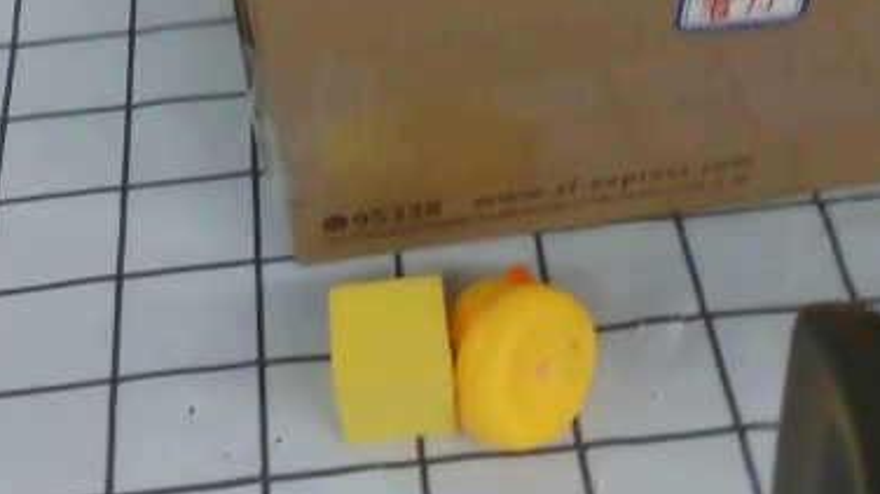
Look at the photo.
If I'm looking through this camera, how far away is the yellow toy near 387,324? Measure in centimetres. 42.9 cm
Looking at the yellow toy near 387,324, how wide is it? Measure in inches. 1.4 in
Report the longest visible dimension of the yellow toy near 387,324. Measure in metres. 0.049 m
